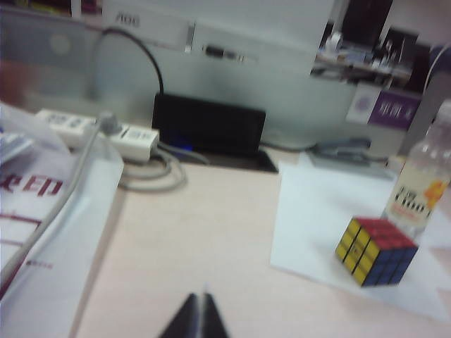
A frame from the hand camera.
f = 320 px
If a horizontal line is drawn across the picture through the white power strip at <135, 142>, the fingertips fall below it.
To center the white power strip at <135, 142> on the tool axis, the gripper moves 15 cm to the left and 13 cm down.
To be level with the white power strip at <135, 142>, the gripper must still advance 40 cm.
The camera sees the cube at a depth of 36 cm.
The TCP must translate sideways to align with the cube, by 17 cm to the right.
